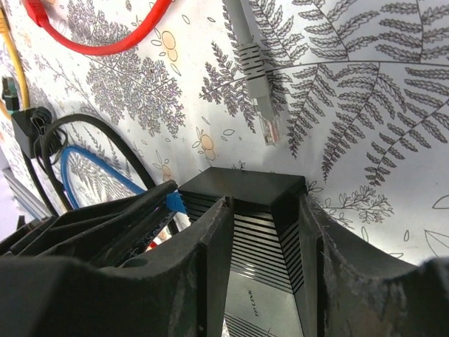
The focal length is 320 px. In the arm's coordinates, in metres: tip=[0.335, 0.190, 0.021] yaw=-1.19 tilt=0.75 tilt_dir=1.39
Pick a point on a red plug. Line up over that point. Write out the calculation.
Red plug: at (37, 13)
Where the gripper would land: (265, 202)
Gap right in the picture ≈ -0.219 m
Gap up in the picture ≈ 0.074 m
Picture right, in the arm's axes = (cos(yaw), sin(yaw)) = (cos(-1.19), sin(-1.19)) = (0.372, -0.928)
Picture up, in the arm's axes = (-sin(yaw), cos(yaw)) = (0.928, 0.372)
Move = gap right × picture right + gap up × picture up = -0.219 × (0.372, -0.928) + 0.074 × (0.928, 0.372) = (-0.013, 0.231) m
Target = tip + move = (0.335, 0.190) + (-0.013, 0.231) = (0.322, 0.421) m
Distance to move = √((-0.013)² + 0.231²) = 0.231 m
Lined up to begin with (within 0.02 m)? 0.231 ≥ 0.02, so no
